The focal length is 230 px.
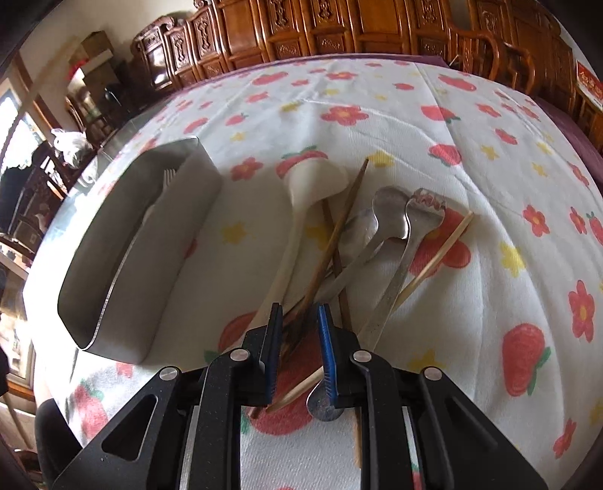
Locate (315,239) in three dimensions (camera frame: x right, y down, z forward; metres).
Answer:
(0.010, -0.010, 0.161)

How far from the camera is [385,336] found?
0.119 metres

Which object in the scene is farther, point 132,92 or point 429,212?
point 132,92

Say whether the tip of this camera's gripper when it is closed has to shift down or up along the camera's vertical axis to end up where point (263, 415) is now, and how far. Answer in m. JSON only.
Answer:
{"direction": "down", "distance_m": 0.057}

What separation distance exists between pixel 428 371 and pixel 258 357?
6.3cm

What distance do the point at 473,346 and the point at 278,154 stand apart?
234 millimetres

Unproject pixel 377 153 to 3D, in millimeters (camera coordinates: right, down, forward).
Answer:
(71, -93, 193)

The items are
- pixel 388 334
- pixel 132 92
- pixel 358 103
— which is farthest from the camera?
pixel 132 92

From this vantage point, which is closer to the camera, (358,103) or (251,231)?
(251,231)

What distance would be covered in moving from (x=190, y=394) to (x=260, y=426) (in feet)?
0.224

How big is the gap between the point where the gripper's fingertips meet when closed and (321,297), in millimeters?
18

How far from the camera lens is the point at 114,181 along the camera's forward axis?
33.3 cm

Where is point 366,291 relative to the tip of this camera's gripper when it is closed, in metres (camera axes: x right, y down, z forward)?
(0.039, -0.014, 0.006)

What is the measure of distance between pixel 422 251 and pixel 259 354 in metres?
0.119

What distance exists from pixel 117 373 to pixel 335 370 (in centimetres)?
20.0

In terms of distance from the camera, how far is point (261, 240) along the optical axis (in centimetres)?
17.1

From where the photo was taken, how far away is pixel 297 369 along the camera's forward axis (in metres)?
0.121

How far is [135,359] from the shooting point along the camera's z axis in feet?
0.434

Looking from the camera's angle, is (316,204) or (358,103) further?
(358,103)

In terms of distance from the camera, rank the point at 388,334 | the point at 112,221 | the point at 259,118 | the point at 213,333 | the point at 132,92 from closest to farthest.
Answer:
the point at 388,334, the point at 213,333, the point at 112,221, the point at 259,118, the point at 132,92

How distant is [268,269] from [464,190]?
0.566ft

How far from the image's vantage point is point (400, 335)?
118mm

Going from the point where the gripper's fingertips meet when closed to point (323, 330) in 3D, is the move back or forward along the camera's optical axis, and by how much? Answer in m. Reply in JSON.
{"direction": "back", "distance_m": 0.032}

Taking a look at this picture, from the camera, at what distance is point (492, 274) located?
117 mm

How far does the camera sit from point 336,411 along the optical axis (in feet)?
0.309

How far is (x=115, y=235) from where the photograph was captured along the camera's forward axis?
0.662ft

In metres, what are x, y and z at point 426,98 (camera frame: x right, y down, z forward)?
(0.180, -0.222, 0.239)
